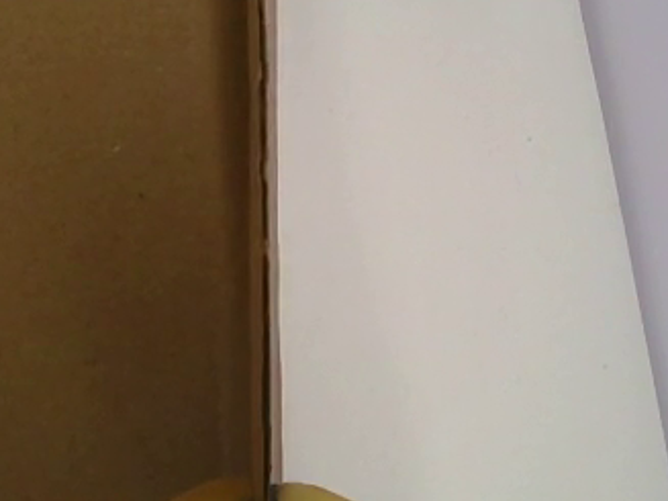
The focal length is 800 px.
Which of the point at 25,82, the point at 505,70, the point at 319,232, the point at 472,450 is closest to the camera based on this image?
the point at 25,82

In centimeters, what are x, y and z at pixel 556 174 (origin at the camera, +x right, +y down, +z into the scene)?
(11.6, -4.0, 43.1)

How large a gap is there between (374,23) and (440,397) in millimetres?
149

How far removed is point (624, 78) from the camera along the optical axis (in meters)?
0.491

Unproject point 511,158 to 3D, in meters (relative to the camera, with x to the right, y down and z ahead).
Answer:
(0.085, -0.044, 0.391)

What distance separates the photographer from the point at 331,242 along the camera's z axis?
276 millimetres

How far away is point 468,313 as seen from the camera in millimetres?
345

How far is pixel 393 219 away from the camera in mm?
307

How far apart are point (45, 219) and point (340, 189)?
5.89 inches

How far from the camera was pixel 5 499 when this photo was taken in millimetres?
147

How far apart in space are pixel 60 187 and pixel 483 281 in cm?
24.3

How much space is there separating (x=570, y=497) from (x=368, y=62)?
0.241m

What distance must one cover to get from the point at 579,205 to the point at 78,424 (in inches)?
14.14

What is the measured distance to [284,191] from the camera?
26.0 centimetres

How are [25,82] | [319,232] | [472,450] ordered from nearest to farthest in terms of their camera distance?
[25,82], [319,232], [472,450]

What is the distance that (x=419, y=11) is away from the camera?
33.8 cm

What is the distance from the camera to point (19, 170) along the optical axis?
14.5cm

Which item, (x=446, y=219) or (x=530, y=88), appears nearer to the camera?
(x=446, y=219)

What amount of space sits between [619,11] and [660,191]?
0.110 metres

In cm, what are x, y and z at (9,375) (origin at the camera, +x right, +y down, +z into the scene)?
(-6.1, 2.4, 14.7)

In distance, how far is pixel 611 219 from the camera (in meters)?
0.489

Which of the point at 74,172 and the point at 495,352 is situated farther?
the point at 495,352
